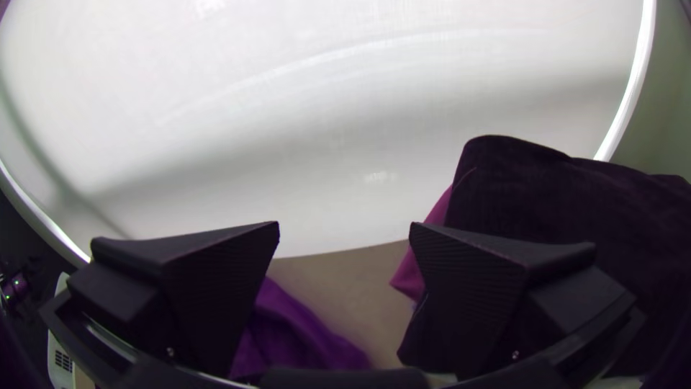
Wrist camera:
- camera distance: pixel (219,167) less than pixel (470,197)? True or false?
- false
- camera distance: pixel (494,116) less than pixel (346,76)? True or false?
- false
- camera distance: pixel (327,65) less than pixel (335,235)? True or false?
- true
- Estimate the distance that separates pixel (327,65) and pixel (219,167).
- around 20.1 centimeters
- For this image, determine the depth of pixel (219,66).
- around 21.4 centimeters
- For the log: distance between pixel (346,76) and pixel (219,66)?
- around 13.3 centimeters
